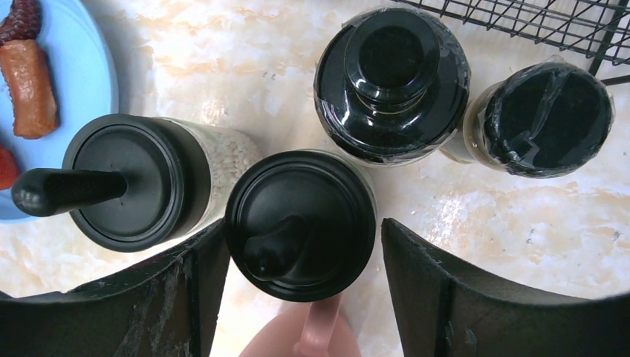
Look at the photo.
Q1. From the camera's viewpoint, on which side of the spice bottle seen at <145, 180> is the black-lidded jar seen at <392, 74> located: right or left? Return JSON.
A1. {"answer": "right"}

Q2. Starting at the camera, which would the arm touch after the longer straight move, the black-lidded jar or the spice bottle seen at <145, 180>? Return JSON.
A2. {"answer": "the spice bottle"}

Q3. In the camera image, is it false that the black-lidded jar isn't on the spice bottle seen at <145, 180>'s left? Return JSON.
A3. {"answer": "no"}

